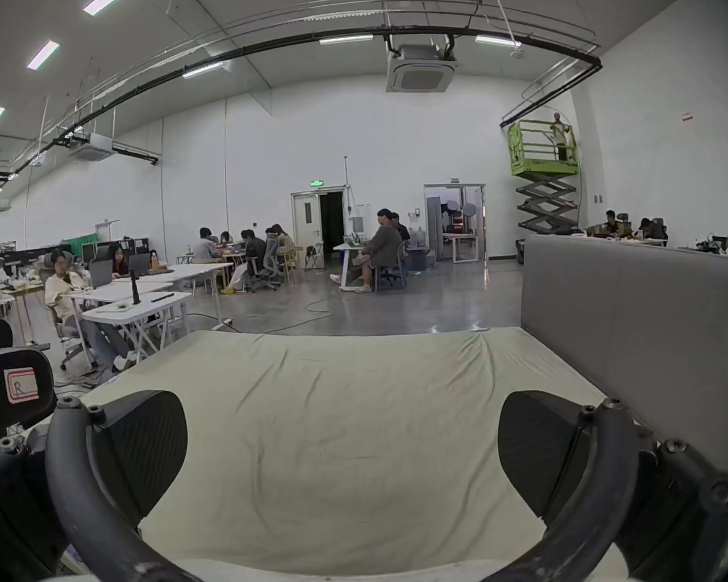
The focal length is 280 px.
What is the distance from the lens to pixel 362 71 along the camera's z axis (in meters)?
5.849

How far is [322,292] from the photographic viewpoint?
4670mm

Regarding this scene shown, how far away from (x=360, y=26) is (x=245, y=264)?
5.153 meters

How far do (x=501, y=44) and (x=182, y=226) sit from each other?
32.430 ft

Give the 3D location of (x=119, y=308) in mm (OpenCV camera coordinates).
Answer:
(-1307, 137, 1131)

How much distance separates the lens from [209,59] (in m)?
2.582

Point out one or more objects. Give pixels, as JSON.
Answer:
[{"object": "grey padded panel", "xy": [667, 318]}]

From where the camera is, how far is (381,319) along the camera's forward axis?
10.762 feet

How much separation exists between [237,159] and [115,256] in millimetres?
5584

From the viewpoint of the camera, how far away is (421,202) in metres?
6.870

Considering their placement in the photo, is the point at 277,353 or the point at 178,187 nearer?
the point at 277,353

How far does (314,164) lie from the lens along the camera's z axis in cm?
670.6

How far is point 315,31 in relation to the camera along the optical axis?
3.770 metres

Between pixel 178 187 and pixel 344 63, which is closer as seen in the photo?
pixel 344 63

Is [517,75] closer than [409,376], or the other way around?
[409,376]

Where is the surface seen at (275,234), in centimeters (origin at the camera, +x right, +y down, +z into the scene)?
(-165.1, -105.1, 498.4)

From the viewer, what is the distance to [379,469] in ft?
2.053

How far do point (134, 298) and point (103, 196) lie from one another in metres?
10.610
